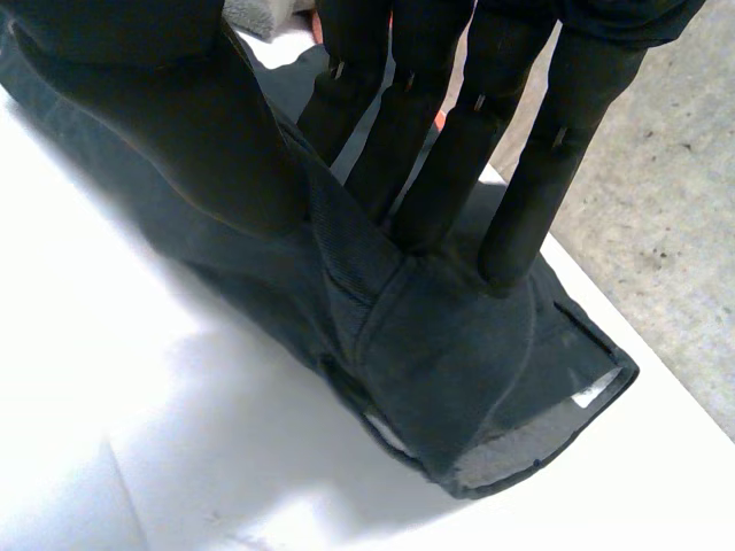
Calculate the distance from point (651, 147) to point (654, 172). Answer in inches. 1.1 in
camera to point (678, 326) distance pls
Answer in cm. 49.7 cm
